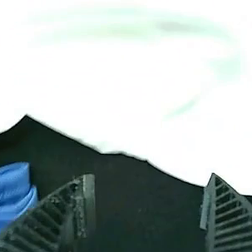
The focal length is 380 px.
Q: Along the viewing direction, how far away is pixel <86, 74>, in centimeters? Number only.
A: 24.2
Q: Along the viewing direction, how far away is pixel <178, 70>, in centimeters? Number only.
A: 24.0
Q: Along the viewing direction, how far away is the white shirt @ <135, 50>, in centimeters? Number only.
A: 24.0
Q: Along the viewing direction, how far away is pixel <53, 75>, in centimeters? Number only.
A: 24.2
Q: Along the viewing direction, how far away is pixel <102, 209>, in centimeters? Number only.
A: 25.9
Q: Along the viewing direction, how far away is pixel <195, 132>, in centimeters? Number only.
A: 24.7
